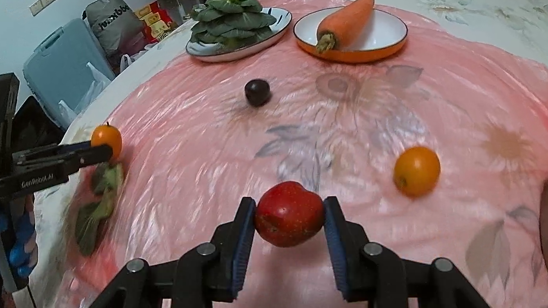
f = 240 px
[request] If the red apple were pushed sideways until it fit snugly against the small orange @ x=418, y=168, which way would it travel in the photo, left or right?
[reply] right
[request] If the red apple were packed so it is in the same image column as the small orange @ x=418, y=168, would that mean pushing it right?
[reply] yes
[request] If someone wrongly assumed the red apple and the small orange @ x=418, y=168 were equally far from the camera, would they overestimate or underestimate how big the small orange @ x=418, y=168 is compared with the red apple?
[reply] underestimate
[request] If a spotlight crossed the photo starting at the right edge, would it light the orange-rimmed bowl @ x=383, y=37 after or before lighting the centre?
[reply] before
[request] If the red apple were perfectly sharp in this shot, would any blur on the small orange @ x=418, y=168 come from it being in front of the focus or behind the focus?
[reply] behind the focus
